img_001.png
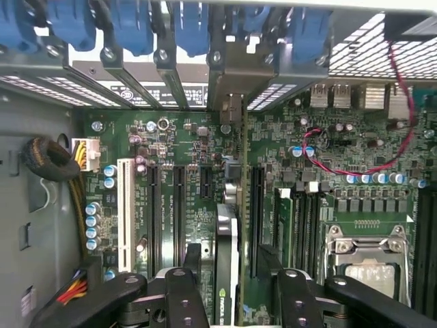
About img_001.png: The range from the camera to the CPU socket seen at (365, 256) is 22 centimetres.
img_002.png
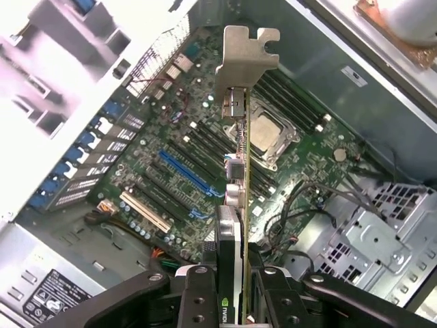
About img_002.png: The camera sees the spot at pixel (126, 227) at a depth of 39 centimetres.
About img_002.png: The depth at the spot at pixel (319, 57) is 31 centimetres.
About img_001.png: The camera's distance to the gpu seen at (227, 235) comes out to 15 centimetres.
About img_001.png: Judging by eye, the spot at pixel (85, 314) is 8 centimetres from the camera.
